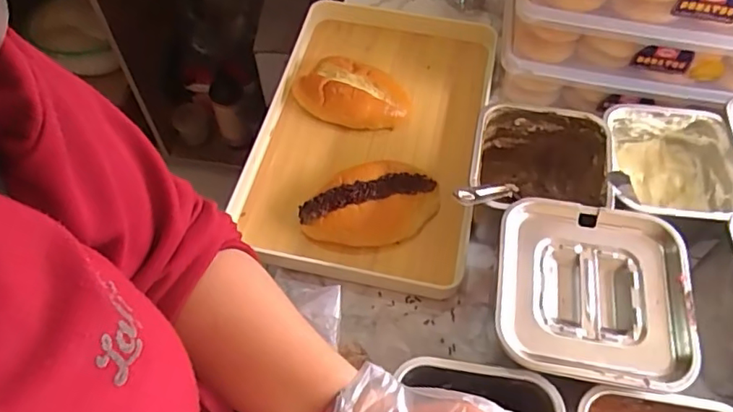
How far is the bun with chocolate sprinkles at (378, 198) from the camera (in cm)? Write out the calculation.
Edges: (298, 208), (439, 200)
True size ≈ 13.8 cm
Apparent size = √((439 - 298)² + (208 - 200)²) = 141 px
Focal length ≈ 560 px
Depth = focal length × true size / apparent size = 560 × 13.8 / 141 = 54.8 cm
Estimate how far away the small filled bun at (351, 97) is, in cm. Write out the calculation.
Edges: (299, 77), (409, 115)
True size ≈ 13.1 cm
Apparent size = √((409 - 299)² + (115 - 77)²) = 116 px
Depth = focal length × true size / apparent size = 560 × 13.1 / 116 = 63.2 cm
